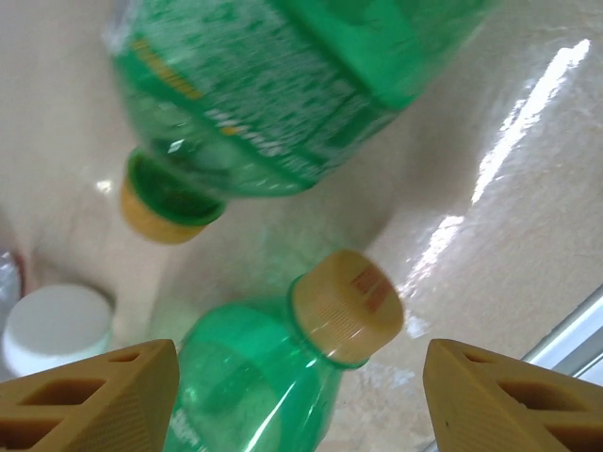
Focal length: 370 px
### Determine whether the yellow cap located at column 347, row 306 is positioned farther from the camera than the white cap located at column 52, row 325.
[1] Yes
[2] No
2

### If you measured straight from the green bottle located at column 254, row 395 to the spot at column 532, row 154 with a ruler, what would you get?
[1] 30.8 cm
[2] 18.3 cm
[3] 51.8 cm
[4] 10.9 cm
4

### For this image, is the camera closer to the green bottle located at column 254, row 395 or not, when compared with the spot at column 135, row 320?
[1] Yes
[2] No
1

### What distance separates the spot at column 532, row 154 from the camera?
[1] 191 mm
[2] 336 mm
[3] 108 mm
3

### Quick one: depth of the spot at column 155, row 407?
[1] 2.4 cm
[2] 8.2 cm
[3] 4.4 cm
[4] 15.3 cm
2

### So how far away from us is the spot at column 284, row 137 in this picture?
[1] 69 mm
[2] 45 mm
1

